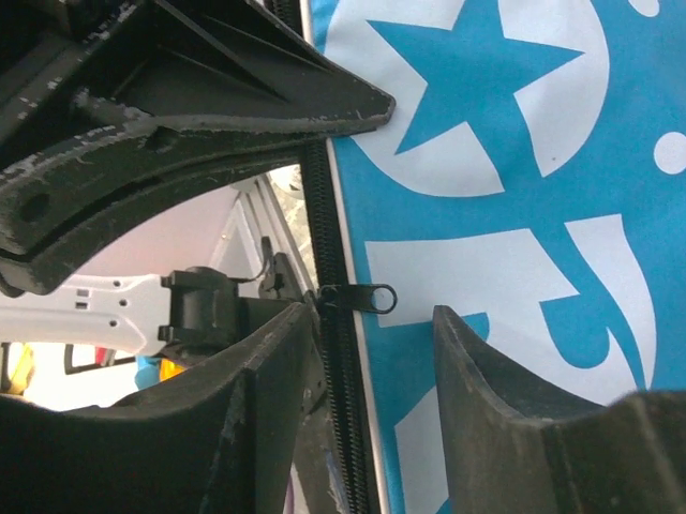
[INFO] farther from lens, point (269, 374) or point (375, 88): point (375, 88)
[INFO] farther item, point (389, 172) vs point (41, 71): point (389, 172)
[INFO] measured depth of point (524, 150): 6.2 inches
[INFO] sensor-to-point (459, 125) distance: 6.2 inches
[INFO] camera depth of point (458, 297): 5.7 inches
